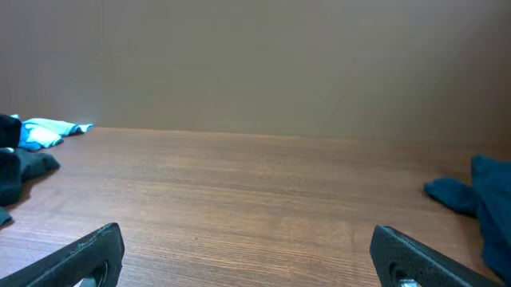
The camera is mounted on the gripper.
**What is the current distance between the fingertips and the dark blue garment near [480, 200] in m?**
0.401

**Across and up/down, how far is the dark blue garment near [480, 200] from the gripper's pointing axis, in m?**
0.306 to the right, then 0.144 down

